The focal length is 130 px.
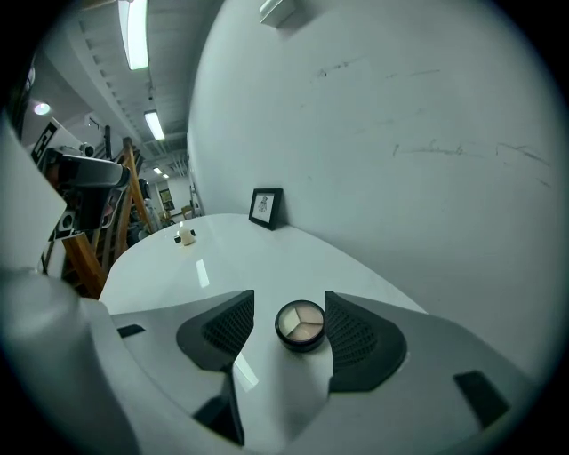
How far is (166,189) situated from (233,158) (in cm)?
447.6

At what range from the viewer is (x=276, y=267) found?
0.721 ft

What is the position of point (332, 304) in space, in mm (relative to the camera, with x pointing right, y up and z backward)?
(32, -50, -79)

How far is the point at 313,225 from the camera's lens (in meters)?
0.300

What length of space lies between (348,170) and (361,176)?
2.3cm

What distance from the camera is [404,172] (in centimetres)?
13.1

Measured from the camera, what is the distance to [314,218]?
29.1cm

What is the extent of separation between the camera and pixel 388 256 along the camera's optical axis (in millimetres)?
181

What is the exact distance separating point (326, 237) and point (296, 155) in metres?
0.189

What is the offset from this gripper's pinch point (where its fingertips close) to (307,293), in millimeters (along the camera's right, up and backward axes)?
(36, -31, -54)

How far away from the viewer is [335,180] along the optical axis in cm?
21.9

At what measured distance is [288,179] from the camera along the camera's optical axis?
0.315 meters

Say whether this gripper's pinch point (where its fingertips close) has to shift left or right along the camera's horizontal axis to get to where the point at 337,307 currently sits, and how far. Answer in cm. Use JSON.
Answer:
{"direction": "right", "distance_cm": 4.0}

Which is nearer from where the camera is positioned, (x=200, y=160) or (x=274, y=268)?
(x=274, y=268)

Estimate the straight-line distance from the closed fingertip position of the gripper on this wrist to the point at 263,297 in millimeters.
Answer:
72

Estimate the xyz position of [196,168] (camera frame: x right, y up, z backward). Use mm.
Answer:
(-1450, 976, -1868)

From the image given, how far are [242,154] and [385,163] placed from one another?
477mm

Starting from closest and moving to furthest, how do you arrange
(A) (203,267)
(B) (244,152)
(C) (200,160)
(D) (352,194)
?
(D) (352,194) → (A) (203,267) → (B) (244,152) → (C) (200,160)

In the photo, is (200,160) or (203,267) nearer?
(203,267)

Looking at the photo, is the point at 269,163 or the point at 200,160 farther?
the point at 200,160

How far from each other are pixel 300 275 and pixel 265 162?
324mm

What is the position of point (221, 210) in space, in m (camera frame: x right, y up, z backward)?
(-0.524, 0.148, -1.060)

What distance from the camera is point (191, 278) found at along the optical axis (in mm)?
211

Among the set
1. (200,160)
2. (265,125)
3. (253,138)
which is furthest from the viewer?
(200,160)

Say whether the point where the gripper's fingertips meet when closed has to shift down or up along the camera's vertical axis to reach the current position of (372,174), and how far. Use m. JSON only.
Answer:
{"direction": "up", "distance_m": 0.130}

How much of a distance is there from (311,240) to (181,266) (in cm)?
29.5

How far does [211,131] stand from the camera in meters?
0.718
